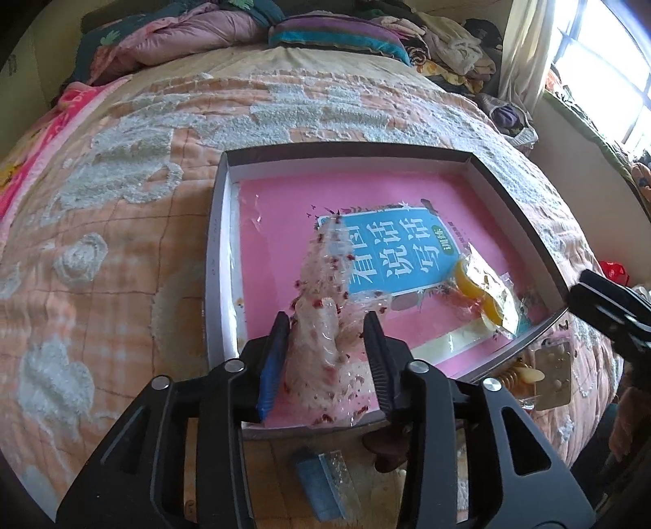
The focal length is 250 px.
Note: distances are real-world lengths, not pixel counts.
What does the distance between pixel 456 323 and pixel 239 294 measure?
0.16 m

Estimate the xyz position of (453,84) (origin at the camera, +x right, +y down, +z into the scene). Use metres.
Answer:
(0.832, -1.124, 1.164)

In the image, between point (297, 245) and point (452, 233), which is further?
point (452, 233)

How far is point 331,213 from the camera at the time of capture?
0.723 ft

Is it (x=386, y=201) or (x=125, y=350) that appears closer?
(x=125, y=350)

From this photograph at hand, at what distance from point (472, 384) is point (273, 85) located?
51.5cm

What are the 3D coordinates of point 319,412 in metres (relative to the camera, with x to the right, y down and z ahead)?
(-0.002, 0.070, 0.098)

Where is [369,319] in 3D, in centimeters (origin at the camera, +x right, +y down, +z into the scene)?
(2.0, 2.7, 10.8)

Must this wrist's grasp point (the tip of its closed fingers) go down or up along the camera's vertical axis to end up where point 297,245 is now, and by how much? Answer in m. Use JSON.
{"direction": "up", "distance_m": 0.045}

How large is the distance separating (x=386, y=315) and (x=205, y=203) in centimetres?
18.5

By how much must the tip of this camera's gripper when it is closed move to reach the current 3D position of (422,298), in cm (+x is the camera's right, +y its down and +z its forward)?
(7.6, -0.5, 5.1)

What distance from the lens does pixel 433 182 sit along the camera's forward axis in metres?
0.27

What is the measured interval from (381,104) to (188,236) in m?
0.42

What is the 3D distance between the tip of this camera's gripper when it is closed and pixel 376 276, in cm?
7.2

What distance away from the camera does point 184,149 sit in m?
0.25

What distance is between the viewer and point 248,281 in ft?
0.57

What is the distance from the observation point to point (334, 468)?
92 millimetres

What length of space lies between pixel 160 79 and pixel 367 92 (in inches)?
24.66

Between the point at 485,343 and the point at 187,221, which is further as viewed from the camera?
the point at 187,221

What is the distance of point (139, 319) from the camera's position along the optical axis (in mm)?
143

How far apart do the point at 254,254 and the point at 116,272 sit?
12.7 cm

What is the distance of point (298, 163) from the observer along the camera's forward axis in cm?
23.4

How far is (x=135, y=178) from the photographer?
22.2 centimetres

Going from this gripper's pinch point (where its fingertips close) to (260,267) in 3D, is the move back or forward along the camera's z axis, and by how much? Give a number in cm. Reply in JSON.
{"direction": "forward", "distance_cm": 5.2}

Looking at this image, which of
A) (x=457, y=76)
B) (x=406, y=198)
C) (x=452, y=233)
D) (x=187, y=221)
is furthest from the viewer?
(x=457, y=76)

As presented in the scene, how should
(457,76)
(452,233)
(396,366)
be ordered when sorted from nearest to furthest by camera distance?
(396,366), (452,233), (457,76)

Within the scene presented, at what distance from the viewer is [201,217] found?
201 millimetres
